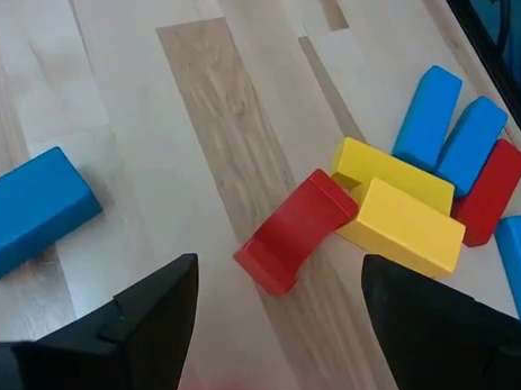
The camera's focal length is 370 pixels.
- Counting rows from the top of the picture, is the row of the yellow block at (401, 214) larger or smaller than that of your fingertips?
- smaller
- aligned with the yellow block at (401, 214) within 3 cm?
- no
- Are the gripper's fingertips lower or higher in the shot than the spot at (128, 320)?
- higher
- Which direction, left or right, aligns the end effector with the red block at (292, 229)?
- right
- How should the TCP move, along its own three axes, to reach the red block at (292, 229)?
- right 0.014 m, down 0.024 m, forward 0.085 m
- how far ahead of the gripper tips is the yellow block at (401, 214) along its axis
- 0.082 m
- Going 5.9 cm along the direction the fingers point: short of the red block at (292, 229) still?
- yes
